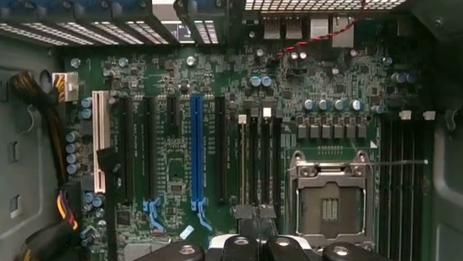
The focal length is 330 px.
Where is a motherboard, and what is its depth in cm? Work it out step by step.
Pixel: (217, 130)
Endpoints: (68, 162), (380, 133)
Apparent span = sqrt((380 - 68)^2 + (162 - 133)^2) = 313 px
Actual span: about 27.2 cm
Distance = focal length * actual span / apparent span = 330 * 27.2 / 313 = 28.7 cm
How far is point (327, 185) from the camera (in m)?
0.29
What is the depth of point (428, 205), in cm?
29.1
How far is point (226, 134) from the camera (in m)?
0.29
